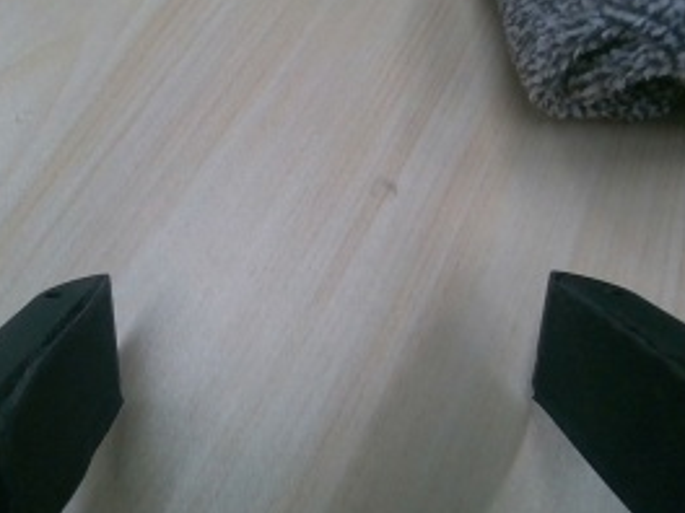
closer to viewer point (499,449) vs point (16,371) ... Point (16,371).
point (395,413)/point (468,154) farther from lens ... Point (468,154).
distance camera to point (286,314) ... 11.4 centimeters.
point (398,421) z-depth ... 10.8 centimeters.
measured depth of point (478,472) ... 10.6 centimeters.
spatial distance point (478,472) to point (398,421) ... 1.7 centimeters.
